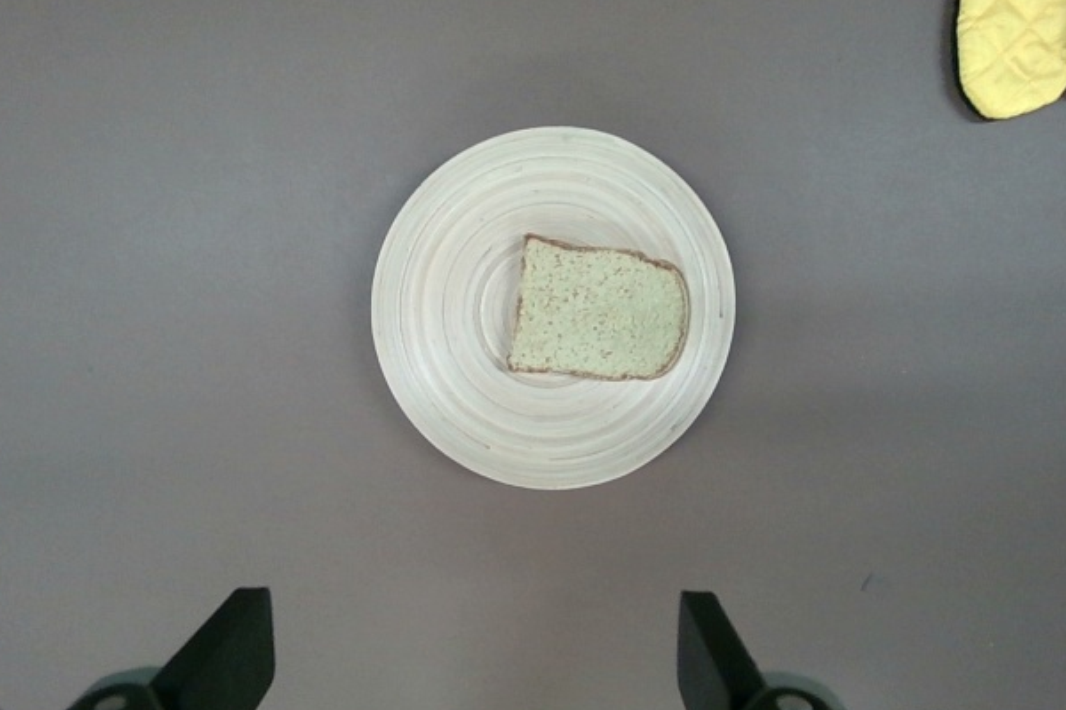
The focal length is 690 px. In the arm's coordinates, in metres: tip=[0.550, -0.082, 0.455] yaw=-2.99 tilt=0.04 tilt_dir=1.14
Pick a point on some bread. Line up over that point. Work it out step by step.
Bread: at (603, 311)
Where the gripper would land: (520, 378)
Error right in the image ≈ 0.072 m
Error up in the image ≈ 0.058 m
Image right, in the arm's axes = (cos(yaw), sin(yaw)) = (cos(-2.99), sin(-2.99)) = (-0.989, -0.151)
Image up, in the arm's axes = (-sin(yaw), cos(yaw)) = (0.151, -0.989)
Move = error right · image right + error up · image up = 0.072 · (-0.989, -0.151) + 0.058 · (0.151, -0.989) = (-0.062, -0.068) m
New position = tip + move = (0.550, -0.082) + (-0.062, -0.068) = (0.488, -0.150) m
Distance to move = √((-0.062)² + (-0.068)²) = 0.092 m
Lined up already (within 0.02 m)? 0.092 ≥ 0.02, so no
